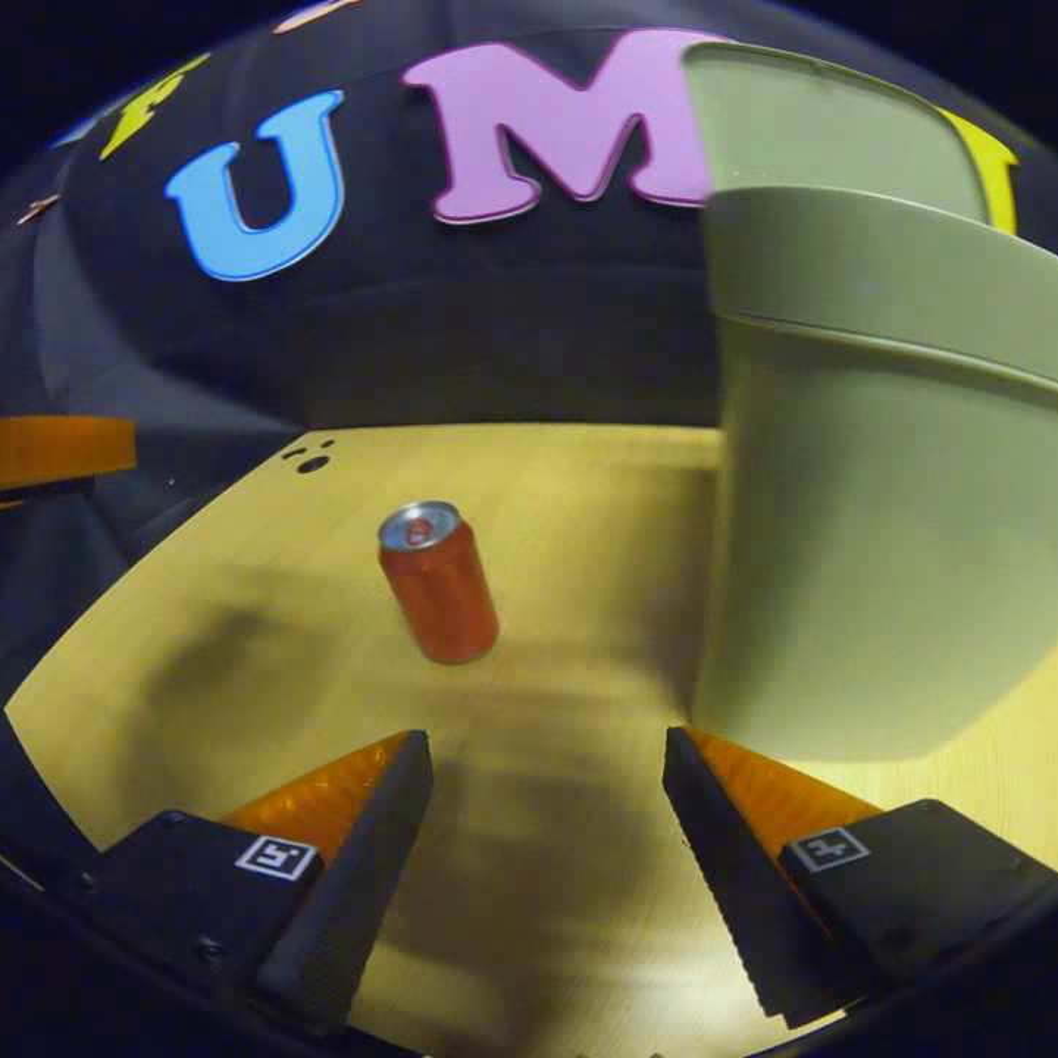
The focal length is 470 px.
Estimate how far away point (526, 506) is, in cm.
47.7
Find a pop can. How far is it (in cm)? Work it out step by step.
Position in the image: (437, 585)
Edge pixels: (396, 596), (484, 570)
Span in pixels = sqrt((484 - 396)^2 + (596 - 570)^2) = 92 px
True span: about 6.0 cm
Depth = focal length * true span / span in pixels = 470 * 6.0 / 92 = 30.7 cm
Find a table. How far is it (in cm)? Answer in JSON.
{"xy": [216, 647], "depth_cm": 35.6}
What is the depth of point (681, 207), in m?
0.32
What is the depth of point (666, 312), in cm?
42.9
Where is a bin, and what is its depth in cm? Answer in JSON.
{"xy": [907, 515], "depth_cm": 10.4}
